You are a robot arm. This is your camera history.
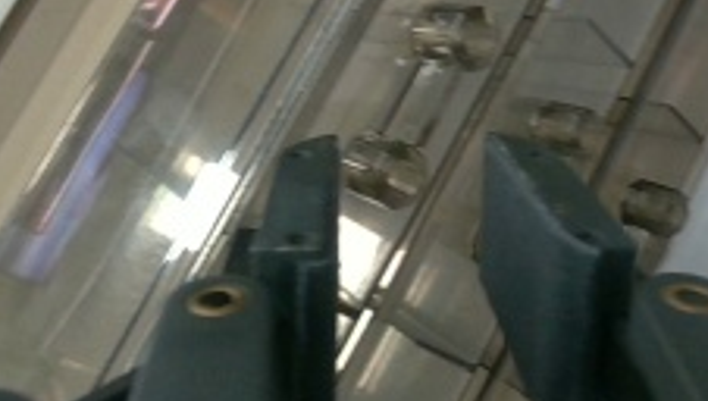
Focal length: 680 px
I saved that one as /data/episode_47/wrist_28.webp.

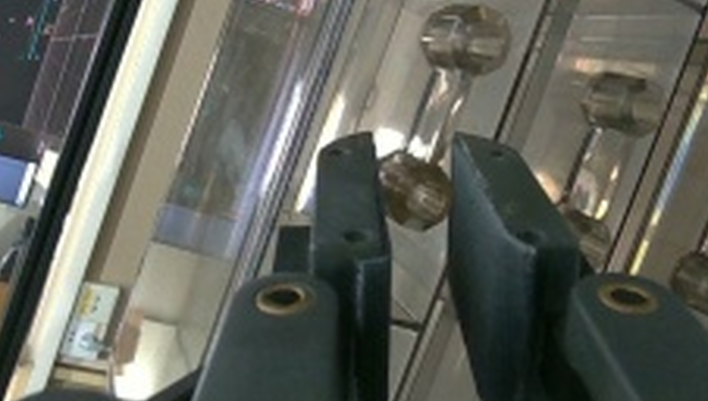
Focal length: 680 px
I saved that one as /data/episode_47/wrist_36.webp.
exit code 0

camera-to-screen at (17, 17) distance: 60.3 inches
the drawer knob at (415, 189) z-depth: 3.8 inches
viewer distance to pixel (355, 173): 3.5 inches
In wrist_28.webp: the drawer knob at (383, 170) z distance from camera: 3.8 inches
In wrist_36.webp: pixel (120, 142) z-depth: 45.9 inches
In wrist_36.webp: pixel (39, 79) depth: 61.5 inches
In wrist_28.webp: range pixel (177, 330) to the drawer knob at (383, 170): 1.5 inches
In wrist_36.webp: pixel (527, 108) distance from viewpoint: 4.0 inches
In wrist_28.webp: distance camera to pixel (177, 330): 2.6 inches
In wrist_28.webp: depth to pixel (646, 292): 2.8 inches
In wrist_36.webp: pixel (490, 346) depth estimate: 3.1 inches
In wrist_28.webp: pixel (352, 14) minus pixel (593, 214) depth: 1.2 inches
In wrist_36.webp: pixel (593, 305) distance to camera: 2.6 inches
